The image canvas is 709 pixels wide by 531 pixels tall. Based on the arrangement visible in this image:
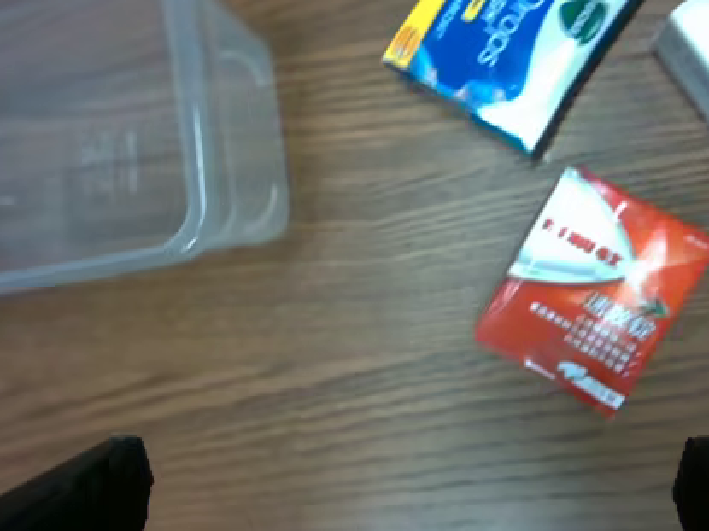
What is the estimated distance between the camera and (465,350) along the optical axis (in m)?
0.276

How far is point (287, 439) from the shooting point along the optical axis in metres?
0.308

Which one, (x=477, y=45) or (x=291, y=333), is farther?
(x=291, y=333)

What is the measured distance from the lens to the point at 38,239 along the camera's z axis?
13.98 inches

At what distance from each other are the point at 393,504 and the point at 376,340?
87mm

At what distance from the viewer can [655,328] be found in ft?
0.716

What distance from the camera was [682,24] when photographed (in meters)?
0.207

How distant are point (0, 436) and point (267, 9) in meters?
0.310

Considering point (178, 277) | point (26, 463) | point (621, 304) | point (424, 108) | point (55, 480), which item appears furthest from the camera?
point (26, 463)

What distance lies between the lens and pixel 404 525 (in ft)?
0.948

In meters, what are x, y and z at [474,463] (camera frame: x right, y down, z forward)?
(0.061, 0.100, 0.276)

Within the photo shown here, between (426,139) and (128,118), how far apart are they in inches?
6.92

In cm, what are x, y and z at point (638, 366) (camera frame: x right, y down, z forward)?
(11.9, 4.2, 22.1)

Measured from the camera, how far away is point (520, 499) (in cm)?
26.9

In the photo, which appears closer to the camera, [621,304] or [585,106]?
[621,304]

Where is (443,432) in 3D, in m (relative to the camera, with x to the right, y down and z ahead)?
(0.046, 0.086, 0.281)

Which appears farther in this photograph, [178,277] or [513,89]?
[178,277]

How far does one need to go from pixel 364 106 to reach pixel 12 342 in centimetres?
26.5

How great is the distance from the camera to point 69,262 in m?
0.348

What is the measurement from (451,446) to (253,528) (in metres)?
0.125

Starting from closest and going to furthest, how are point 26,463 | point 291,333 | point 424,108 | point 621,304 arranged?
1. point 621,304
2. point 424,108
3. point 291,333
4. point 26,463

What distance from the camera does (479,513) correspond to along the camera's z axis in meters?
0.276
